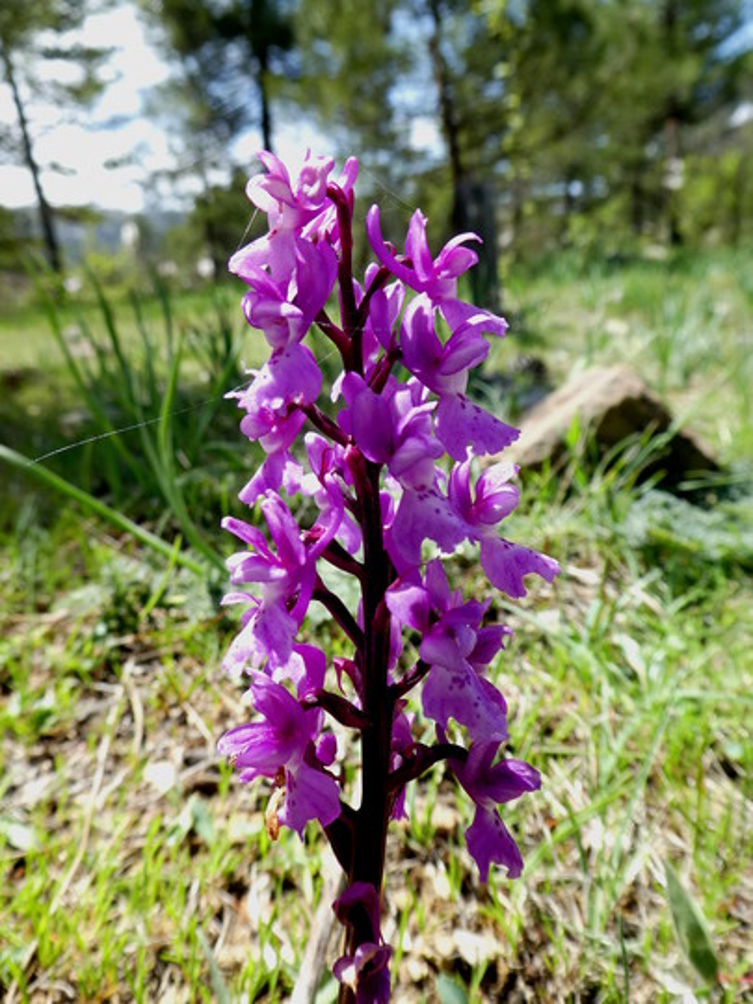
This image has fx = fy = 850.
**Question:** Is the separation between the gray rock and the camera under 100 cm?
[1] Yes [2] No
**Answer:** 1

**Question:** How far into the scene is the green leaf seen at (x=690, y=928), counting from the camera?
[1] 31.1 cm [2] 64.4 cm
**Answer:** 1

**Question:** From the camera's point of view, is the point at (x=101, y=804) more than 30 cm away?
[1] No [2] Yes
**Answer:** 2

